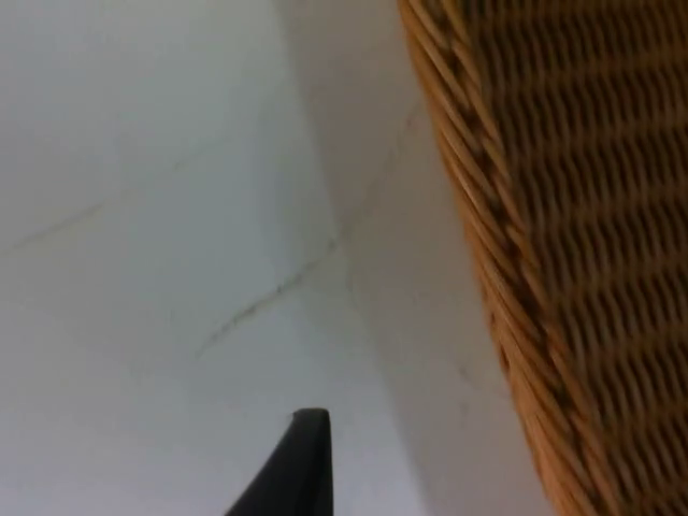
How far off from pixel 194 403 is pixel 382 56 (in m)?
0.140

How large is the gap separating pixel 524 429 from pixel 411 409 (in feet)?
0.132

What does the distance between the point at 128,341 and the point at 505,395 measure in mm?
129

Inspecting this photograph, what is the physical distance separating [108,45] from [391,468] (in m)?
0.173

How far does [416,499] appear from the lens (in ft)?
0.728

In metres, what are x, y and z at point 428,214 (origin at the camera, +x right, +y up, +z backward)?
(0.029, 0.020, -0.239)

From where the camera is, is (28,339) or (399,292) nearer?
(28,339)

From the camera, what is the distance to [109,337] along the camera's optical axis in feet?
0.691

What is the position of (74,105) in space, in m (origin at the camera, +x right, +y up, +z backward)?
(-0.091, 0.055, -0.222)

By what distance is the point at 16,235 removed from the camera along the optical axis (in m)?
0.211

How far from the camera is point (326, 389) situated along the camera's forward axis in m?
0.222

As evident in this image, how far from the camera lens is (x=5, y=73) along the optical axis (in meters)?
0.219

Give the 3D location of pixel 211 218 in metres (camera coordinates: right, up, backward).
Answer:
(-0.046, 0.017, -0.224)

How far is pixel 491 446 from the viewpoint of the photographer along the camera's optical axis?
23.0cm

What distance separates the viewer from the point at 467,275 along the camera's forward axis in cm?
23.7

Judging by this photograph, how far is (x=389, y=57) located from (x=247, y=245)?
3.47 inches

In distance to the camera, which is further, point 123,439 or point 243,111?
point 243,111

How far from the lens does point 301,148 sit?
0.766 ft

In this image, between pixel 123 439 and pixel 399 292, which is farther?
pixel 399 292

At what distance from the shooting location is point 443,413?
0.749ft
